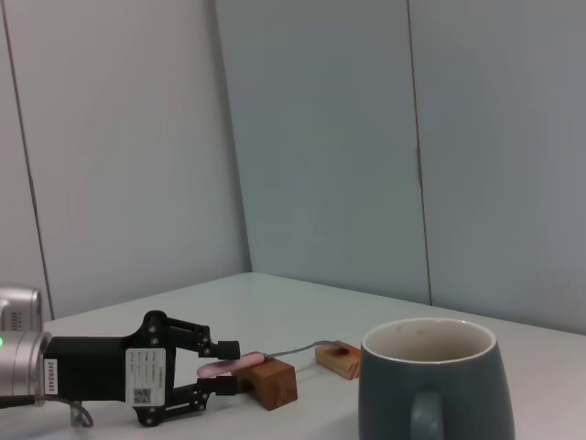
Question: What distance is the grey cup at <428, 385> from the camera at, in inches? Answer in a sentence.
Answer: From the lens, the grey cup at <428, 385> is about 11.4 in away.

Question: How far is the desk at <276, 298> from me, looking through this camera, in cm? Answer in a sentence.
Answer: Relative to the camera, the desk at <276, 298> sits at a depth of 80.3 cm.

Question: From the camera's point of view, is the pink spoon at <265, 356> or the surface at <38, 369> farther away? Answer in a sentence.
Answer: Of the surface at <38, 369> and the pink spoon at <265, 356>, the one sitting further away is the pink spoon at <265, 356>.

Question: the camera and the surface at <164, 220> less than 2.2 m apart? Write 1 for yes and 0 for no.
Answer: 1

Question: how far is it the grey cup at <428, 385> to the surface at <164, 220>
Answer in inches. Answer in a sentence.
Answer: The grey cup at <428, 385> and the surface at <164, 220> are 28.2 in apart.

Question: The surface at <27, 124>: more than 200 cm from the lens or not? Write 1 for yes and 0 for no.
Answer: 0

